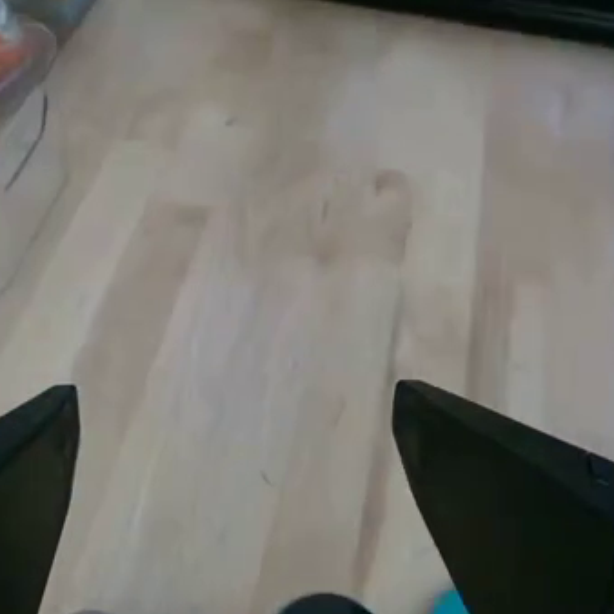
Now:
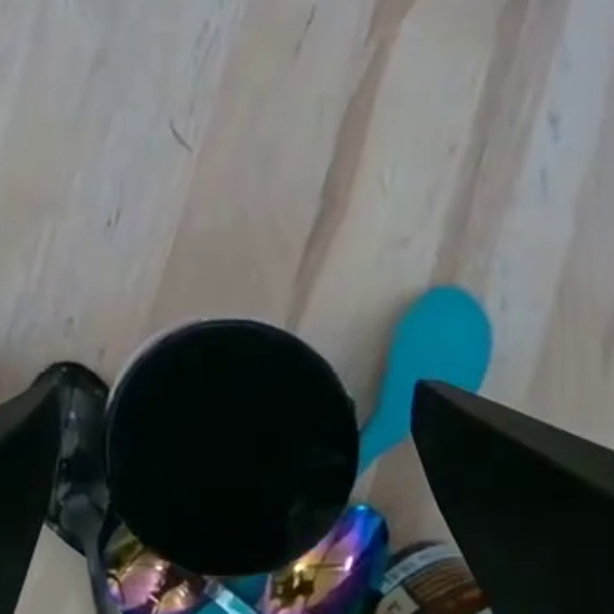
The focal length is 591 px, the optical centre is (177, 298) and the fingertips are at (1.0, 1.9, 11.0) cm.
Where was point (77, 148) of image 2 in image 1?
[199, 486]
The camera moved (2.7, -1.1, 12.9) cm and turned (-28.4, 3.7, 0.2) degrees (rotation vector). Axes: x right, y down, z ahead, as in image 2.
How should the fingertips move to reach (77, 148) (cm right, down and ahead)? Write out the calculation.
Same point in image 1: (199, 486)
Lens distortion: small
With the camera's turn undone = (199, 486) rotated by (28.4, -3.7, -0.2) degrees = (160, 186)
Disparity in x = 160 − 77 = 83 px
Pixels from centre = 160 − 177 = -17 px
Depth = (focal length × move right − pixels from centre × move ahead) ÷ disparity = (591 × 2.7 − (-17) × 12.9) ÷ 83 = (1595.7 − (-219.3)) ÷ 83 = 1815 ÷ 83 = 21.9 cm
Right of the camera = (x − centre x) × depth ÷ focal length = (77 − 177) × 21.9 ÷ 591 = -3.7 cm
Down from the camera = (y − centre y) × depth ÷ focal length = (148 − 298) × 21.9 ÷ 591 = -5.6 cm
From the fingertips = (right, down, depth) − fingertips = (-3.7, -5.6, 21.9) − (1.0, 1.9, 11.0) = (-4.7, -7.5, 10.9) cm
Between the fingers? no
